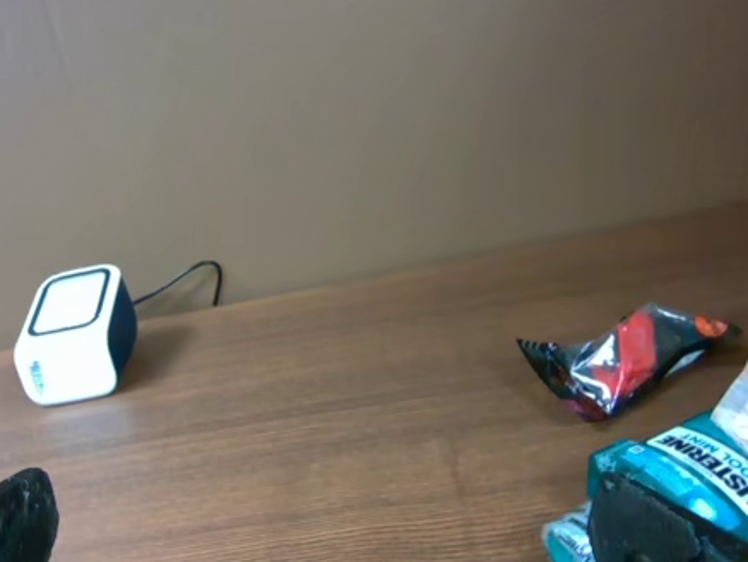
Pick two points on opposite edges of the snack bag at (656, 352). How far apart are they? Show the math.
True span ≈ 13.6 cm
Edge pixels: (547, 383), (740, 330)
Apparent span = √((740 − 547)² + (383 − 330)²) = 200 px
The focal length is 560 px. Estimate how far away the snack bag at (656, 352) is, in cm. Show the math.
Depth = focal length × true span / apparent span = 560 × 13.6 / 200 = 38.1 cm
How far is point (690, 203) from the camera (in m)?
0.624
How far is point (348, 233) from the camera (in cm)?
63.0
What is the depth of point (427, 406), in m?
0.407
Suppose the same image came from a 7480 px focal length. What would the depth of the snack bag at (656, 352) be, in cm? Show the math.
Depth = focal length × true span / apparent span = 7480 × 13.6 / 200 = 508.6 cm
